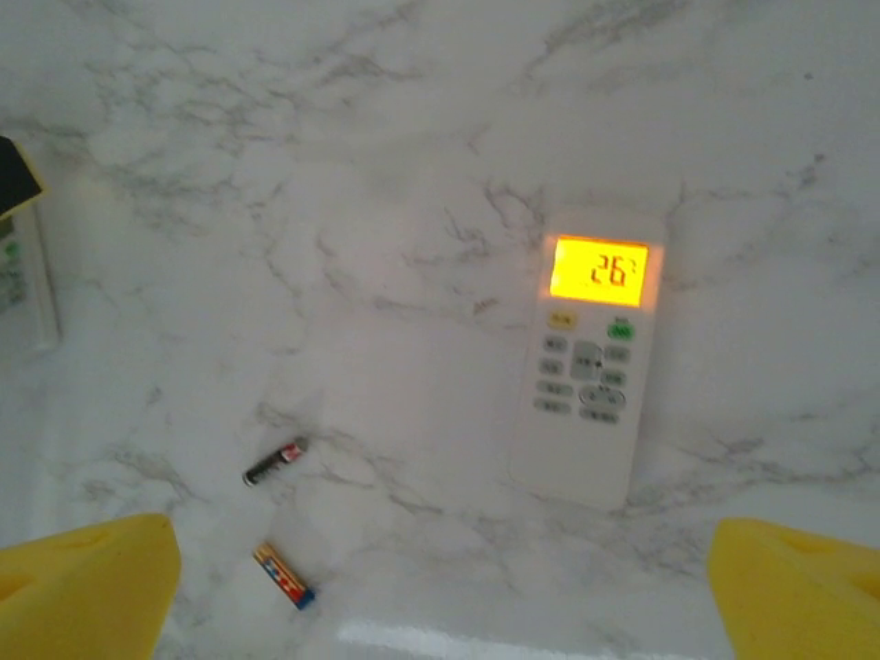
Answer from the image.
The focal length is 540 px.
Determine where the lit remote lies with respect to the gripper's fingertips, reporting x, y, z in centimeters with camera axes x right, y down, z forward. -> (6.6, -0.6, 15.8)
